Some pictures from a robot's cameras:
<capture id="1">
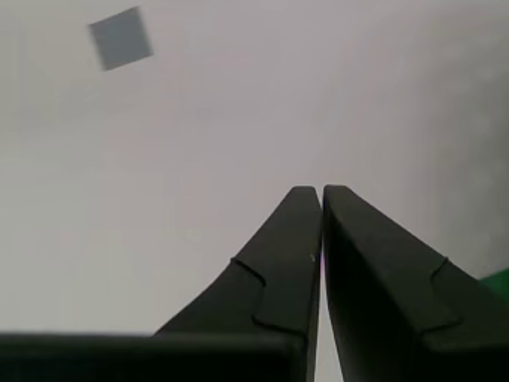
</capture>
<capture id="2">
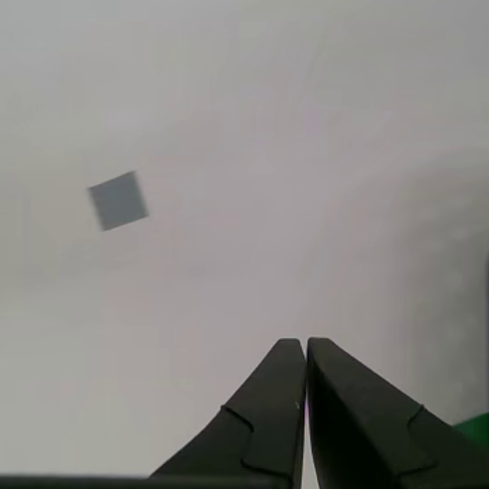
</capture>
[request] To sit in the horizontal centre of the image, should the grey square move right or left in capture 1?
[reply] Right
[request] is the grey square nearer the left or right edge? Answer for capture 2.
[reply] Left
